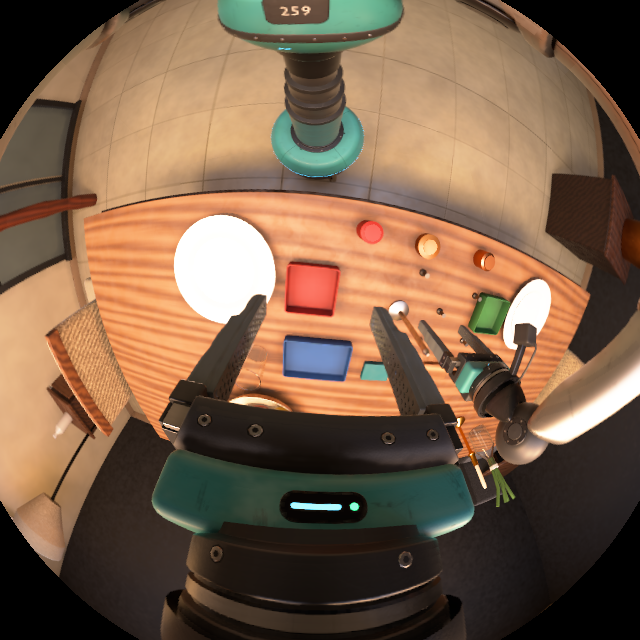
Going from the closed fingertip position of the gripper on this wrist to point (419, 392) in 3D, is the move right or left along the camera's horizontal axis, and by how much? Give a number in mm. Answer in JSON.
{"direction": "right", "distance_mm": 44}

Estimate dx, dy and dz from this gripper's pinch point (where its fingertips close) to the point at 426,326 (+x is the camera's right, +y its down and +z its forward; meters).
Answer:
(0.172, 0.018, 0.161)

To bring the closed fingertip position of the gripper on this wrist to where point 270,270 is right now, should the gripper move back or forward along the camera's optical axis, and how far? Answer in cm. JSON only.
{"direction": "forward", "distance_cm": 28.7}

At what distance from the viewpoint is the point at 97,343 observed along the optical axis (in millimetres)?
537

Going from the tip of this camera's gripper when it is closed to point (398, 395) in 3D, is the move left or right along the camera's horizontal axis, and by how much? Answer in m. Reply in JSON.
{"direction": "right", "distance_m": 0.039}

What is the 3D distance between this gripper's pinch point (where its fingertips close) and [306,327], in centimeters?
37.4

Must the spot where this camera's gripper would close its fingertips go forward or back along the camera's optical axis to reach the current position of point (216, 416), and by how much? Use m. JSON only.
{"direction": "back", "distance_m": 0.114}

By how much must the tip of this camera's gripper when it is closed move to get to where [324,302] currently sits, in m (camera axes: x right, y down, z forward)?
(0.011, -0.032, 0.337)

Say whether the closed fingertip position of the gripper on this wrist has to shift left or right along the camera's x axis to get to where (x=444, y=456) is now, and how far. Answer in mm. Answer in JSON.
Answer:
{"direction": "right", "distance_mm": 36}

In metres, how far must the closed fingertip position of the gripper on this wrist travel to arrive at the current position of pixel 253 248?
0.331

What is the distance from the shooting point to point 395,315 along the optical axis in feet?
1.663

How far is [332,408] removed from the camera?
0.683 metres

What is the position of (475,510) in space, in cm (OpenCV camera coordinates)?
(179.5, 219.9, 140.6)

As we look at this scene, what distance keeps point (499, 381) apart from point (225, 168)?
1412 millimetres

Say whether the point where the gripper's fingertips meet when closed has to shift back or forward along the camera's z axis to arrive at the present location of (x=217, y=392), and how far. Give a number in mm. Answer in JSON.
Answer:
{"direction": "back", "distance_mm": 91}

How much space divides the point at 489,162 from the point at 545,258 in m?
0.990

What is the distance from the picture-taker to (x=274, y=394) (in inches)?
25.74

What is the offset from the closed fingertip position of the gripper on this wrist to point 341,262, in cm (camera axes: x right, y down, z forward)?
(4.7, -11.6, 29.5)

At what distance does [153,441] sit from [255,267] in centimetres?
282.9

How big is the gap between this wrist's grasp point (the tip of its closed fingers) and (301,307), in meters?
0.343
